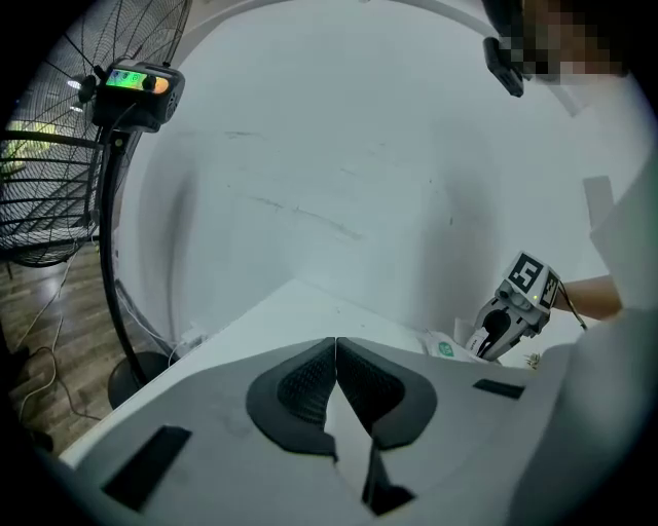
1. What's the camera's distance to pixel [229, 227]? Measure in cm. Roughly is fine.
34
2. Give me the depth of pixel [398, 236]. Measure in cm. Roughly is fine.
29
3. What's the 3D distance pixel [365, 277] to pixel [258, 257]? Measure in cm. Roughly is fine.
24
